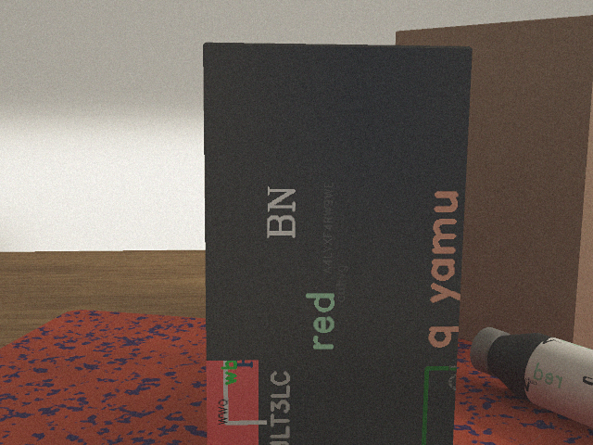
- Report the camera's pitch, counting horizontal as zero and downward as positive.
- ~10°
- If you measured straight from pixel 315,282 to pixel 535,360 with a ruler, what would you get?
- ~24.5 cm
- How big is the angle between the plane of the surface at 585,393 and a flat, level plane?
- ~78°
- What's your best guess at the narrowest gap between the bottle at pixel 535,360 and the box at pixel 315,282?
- ~7.3 cm
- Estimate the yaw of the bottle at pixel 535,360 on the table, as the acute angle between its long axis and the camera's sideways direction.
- ~56°
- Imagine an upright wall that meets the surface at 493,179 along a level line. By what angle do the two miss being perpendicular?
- ~90°
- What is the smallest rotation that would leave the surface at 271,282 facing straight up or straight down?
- ~90°
